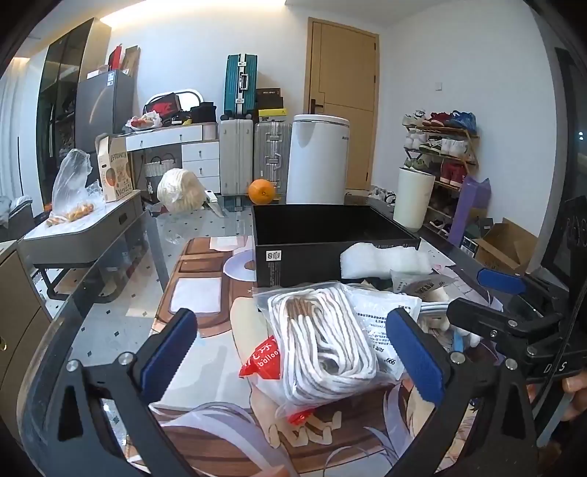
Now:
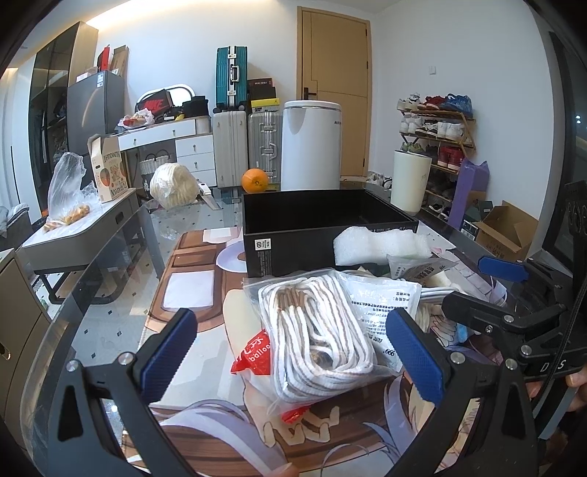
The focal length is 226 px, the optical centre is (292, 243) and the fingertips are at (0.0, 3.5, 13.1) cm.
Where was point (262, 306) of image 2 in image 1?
[271, 315]
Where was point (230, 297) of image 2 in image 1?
[237, 304]
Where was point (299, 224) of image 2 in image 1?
[308, 238]
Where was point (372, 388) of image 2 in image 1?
[371, 396]
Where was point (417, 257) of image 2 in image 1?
[419, 273]
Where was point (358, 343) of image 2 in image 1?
[362, 351]
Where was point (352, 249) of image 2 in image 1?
[358, 263]
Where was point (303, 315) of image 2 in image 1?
[311, 324]
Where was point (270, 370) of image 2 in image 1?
[279, 374]
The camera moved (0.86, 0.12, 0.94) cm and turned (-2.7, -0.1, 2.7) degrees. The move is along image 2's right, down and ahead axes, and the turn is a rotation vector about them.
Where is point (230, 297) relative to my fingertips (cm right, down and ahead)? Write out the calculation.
Same point in image 1: (237, 304)
Lens distortion: small
With the camera's turn undone = (237, 304) rotated by (2.7, 0.1, -2.7) degrees = (241, 295)
Shift in x = 241 - 230 = 11 px
Pixels from centre = 241 - 292 = -51 px
Depth = (focal length · move right - pixels from centre · move ahead) / shift = (226 · 0.86 - (-51) · 0.94) / 11 = (194.36 - (-47.94)) / 11 = 242.3 / 11 = 22.0 cm
Right of the camera ≈ -6.4 cm
Down from the camera ≈ 5.5 cm
Offset = (right, down, depth) - fingertips = (-6.4, 5.5, 22.0) - (0.0, 3.5, 13.1) = (-6.4, 2.0, 8.9) cm
Between the fingers? no
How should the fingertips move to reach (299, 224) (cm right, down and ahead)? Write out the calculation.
Same point in image 1: (308, 238)
Lens distortion: small
With the camera's turn undone = (308, 238) rotated by (2.7, 0.1, -2.7) degrees = (308, 227)
Shift in x = 308 - 299 = 9 px, too small to triangulate
Depth by eye ≈ 30.4 cm
Right of the camera = (x - centre x) · depth / focal length = (299 - 292) · 30.4 / 226 = 0.9 cm
Down from the camera = (y - centre y) · depth / focal length = (224 - 243) · 30.4 / 226 = -2.6 cm
Offset = (right, down, depth) - fingertips = (0.9, -2.6, 30.4) - (0.0, 3.5, 13.1) = (0.9, -6.1, 17.3) cm
Between the fingers? no
